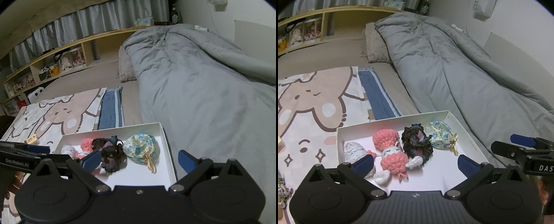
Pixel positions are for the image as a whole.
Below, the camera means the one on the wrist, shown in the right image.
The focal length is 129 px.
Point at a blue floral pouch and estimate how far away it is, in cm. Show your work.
Position in the image: (440, 134)
Edges: (426, 123), (458, 152)
Size in the image = √((458 − 426)² + (152 − 123)²) = 43 px
Real size ≈ 11.6 cm
Distance from the camera = focal length × real size ÷ size in the image = 129 × 11.6 ÷ 43 = 34.8 cm
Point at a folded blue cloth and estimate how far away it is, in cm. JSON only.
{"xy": [378, 94], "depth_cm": 42.0}
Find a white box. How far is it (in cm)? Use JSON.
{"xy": [468, 136], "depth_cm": 33.5}
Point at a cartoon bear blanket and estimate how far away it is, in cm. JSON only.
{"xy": [312, 106], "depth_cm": 30.5}
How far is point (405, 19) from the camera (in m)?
0.561
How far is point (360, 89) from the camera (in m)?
0.397
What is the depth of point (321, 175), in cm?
6.9
